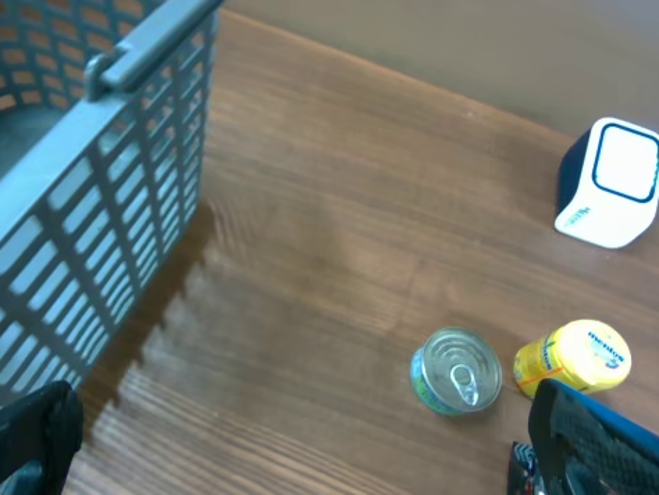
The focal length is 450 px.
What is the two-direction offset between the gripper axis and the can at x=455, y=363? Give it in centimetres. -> 13.5 centimetres right / 20.2 centimetres down
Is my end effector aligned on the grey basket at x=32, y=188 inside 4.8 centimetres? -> No
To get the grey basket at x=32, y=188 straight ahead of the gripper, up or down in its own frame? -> Up
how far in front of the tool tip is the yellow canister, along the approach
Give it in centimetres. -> 21.5 centimetres
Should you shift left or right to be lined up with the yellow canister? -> Right
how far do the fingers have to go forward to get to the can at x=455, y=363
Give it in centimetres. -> 24.7 centimetres
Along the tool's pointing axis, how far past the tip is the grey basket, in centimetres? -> 8.1 centimetres
